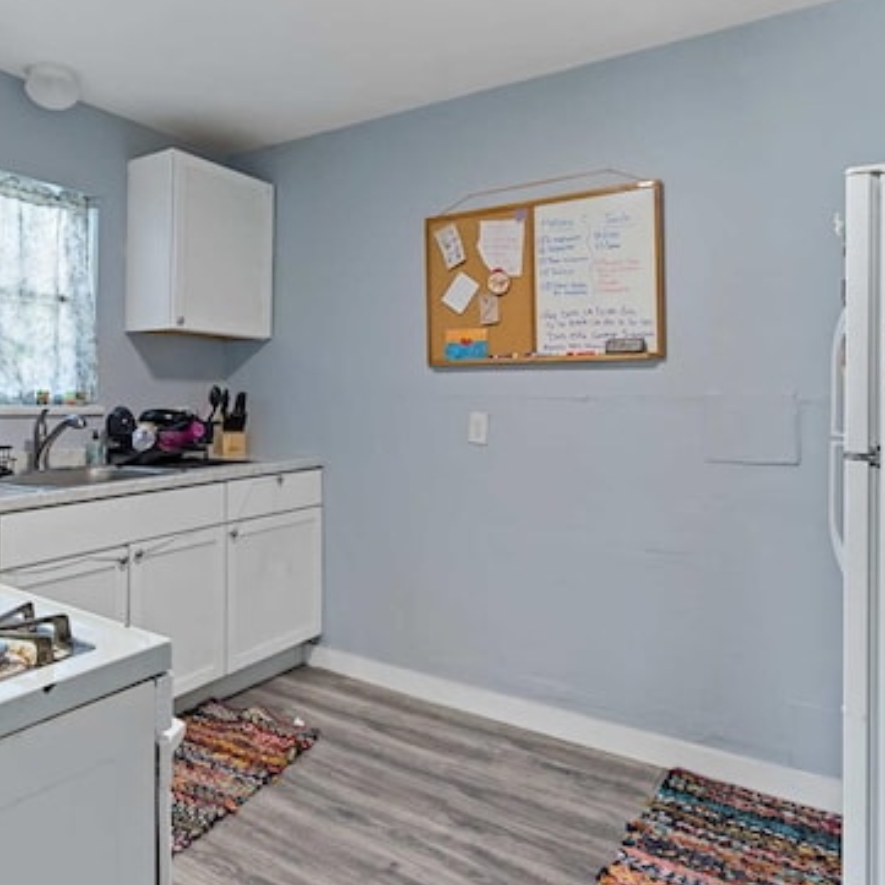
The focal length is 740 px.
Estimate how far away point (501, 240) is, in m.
2.72
